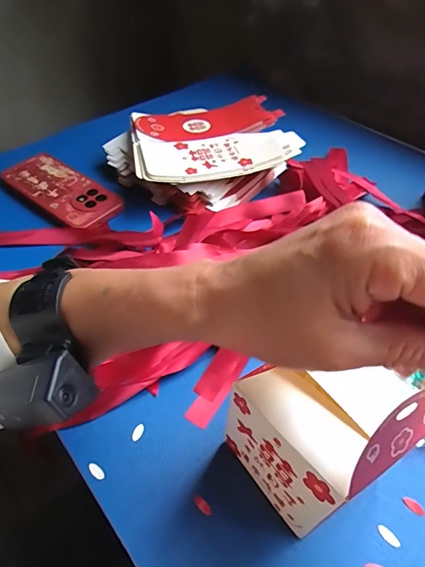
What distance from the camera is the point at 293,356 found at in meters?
0.16

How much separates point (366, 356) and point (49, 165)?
47.8 cm

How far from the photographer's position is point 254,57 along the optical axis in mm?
701

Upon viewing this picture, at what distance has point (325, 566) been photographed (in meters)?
0.23

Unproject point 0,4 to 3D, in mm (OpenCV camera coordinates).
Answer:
(-293, -384, 530)

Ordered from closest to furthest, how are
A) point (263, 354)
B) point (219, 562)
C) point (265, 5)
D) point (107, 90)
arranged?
point (263, 354) → point (219, 562) → point (265, 5) → point (107, 90)

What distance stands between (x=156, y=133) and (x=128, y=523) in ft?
1.41

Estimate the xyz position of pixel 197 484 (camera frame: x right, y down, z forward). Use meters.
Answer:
(-0.010, 0.141, 0.257)

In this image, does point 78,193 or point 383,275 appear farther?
point 78,193

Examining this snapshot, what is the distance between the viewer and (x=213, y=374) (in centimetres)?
31.6

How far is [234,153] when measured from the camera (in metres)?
0.48

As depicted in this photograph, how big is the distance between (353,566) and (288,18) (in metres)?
0.75

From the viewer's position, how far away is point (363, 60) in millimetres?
640

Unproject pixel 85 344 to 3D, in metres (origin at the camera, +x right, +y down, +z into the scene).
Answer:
(-0.072, 0.035, 0.209)

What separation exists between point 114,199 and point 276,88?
42.0cm

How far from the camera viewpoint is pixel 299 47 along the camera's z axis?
2.196 feet

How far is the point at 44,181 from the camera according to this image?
477mm

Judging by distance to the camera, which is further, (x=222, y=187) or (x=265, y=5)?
(x=265, y=5)

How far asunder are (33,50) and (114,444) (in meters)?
0.73

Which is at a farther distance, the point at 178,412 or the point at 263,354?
the point at 178,412

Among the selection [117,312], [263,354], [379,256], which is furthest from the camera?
[117,312]

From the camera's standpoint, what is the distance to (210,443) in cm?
28.0

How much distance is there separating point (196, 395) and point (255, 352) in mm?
153
